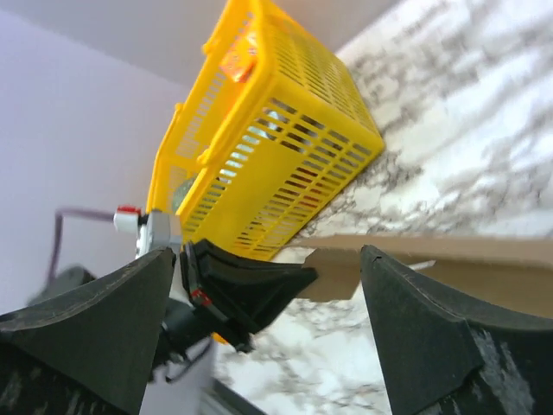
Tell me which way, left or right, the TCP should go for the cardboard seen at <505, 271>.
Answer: right
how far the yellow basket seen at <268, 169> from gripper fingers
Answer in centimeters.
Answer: About 33.8cm straight-line.
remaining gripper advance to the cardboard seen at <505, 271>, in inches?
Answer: Close to 3.0in.
